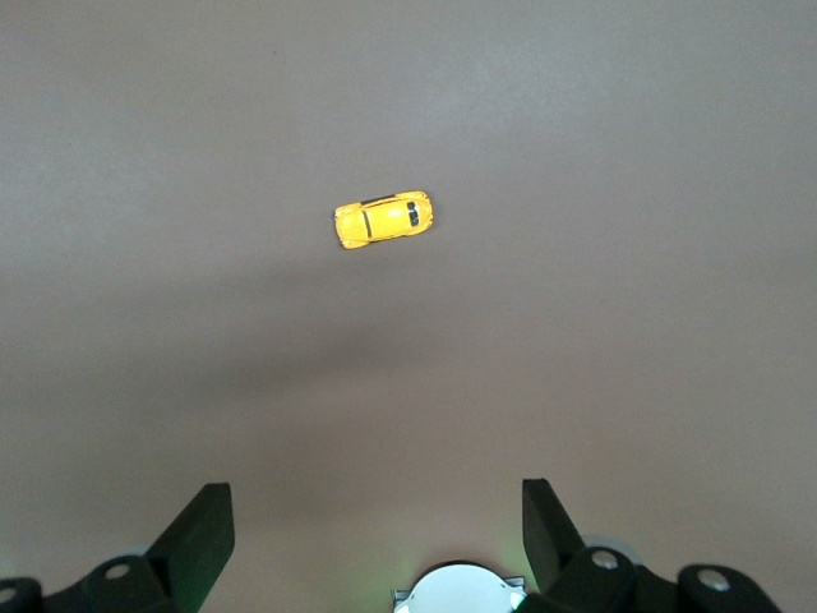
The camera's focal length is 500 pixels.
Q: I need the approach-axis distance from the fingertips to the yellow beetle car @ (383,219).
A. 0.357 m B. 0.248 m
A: A
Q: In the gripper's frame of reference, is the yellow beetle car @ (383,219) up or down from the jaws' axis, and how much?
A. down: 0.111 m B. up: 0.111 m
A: B
